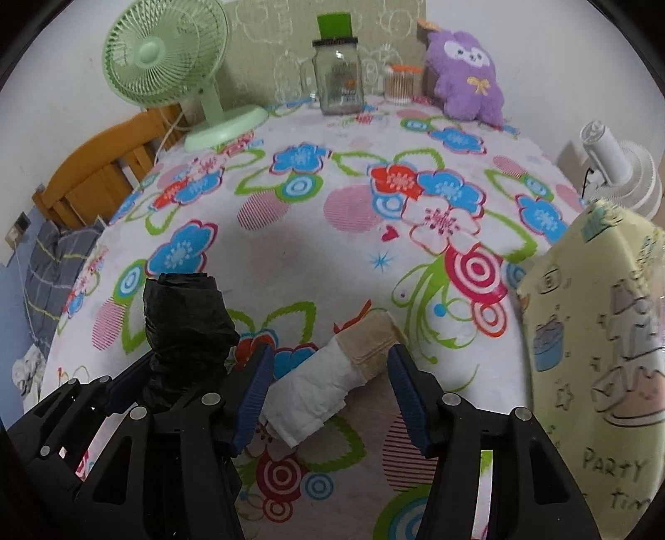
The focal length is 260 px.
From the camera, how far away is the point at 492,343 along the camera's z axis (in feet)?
0.440

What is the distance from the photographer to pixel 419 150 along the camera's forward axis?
26.4cm

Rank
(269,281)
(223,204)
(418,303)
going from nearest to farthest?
(418,303) → (269,281) → (223,204)

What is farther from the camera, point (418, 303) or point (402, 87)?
point (402, 87)

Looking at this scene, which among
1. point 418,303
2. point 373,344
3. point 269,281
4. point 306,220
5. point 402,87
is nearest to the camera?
point 373,344

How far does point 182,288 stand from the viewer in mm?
108

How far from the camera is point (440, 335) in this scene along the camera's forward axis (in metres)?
0.143

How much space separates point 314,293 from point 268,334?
1.59 inches

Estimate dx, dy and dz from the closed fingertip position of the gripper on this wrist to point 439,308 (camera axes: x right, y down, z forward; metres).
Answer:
(0.068, -0.022, 0.024)

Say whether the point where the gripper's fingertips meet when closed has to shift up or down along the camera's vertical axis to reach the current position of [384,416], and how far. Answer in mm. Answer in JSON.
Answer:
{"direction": "down", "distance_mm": 34}

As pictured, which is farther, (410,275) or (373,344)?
(410,275)

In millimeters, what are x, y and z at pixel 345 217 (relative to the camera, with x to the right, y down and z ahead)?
(12, -55, 207)

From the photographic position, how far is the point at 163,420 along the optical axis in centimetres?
6.2

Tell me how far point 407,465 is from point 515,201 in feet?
0.831

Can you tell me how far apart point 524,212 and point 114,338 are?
409 millimetres

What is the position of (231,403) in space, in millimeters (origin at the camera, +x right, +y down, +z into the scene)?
(-32, 39, 73)

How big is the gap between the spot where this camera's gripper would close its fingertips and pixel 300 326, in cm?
3.6

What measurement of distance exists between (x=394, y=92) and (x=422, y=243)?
1.202 feet

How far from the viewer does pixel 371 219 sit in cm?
20.3

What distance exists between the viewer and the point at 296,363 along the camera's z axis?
145 mm

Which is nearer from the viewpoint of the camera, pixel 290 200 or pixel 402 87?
pixel 290 200

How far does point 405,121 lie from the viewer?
321mm

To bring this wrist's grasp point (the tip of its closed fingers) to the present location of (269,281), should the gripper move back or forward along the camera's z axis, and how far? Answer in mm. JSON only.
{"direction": "forward", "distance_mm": 51}

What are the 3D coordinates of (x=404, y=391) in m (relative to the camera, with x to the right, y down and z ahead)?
(0.029, 0.042, 0.091)

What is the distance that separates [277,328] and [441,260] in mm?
123

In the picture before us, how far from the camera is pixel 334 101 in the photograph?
329mm

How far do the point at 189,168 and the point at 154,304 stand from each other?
318mm
